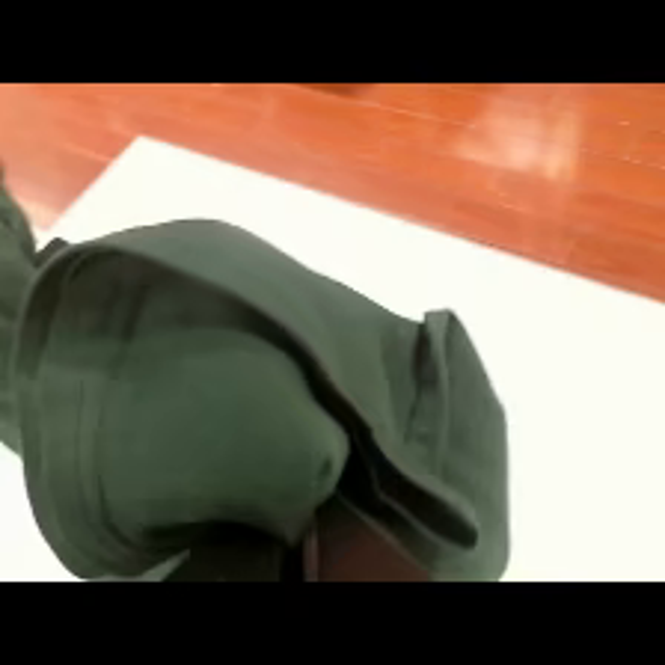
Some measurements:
Please report the distance between the lens and the surface at (521, 378). Measure in centimeters. Tell me briefly.
Answer:
Approximately 65cm.
How far from the camera would you say the surface at (657, 289) is (centimeters)? Tell me briefly.
Answer:
Maybe 67cm.
Let me know the depth of the surface at (633, 372). Measure in centimeters. Tell me briefly.
Answer:
62cm or so.
